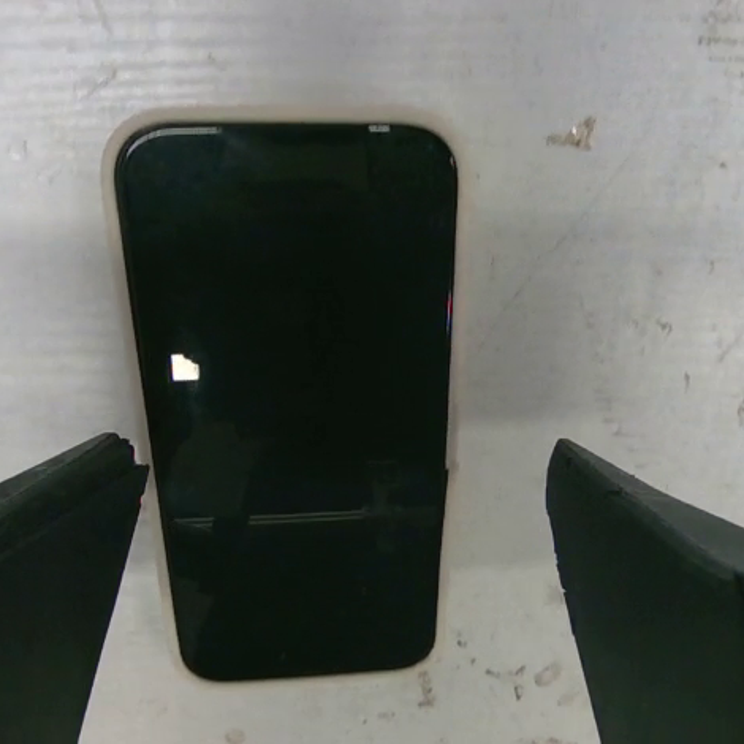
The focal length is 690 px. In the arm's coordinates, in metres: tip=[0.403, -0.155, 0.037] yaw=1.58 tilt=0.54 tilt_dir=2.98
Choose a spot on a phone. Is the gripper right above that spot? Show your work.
Phone: pixel (287, 220)
Spot straight below the gripper: (334, 427)
Gap right in the picture ≈ -0.010 m
Gap up in the picture ≈ 0.048 m
Picture right, in the arm's axes = (cos(yaw), sin(yaw)) = (cos(1.58), sin(1.58)) = (-0.009, 1.000)
Picture up, in the arm's axes = (-sin(yaw), cos(yaw)) = (-1.000, -0.009)
Move = gap right × picture right + gap up × picture up = -0.010 × (-0.009, 1.000) + 0.048 × (-1.000, -0.009) = (-0.048, -0.010) m
New position = tip + move = (0.403, -0.155) + (-0.048, -0.010) = (0.355, -0.165) m
Distance to move = √((-0.048)² + (-0.010)²) = 0.049 m
Lined up (within 0.02 m)? 0.049 ≥ 0.02, so no
